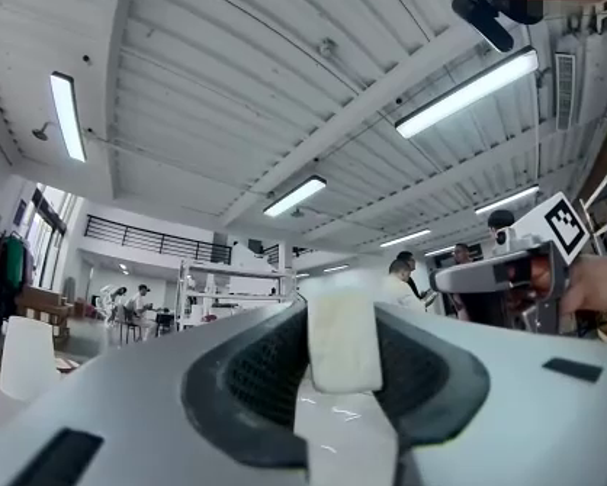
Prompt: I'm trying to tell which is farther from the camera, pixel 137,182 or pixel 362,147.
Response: pixel 137,182

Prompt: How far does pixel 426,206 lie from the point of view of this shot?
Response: 396 cm

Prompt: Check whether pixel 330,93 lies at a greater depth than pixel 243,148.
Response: nope

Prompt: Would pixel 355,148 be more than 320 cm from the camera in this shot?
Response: nope

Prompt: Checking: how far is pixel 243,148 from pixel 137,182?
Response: 198 cm

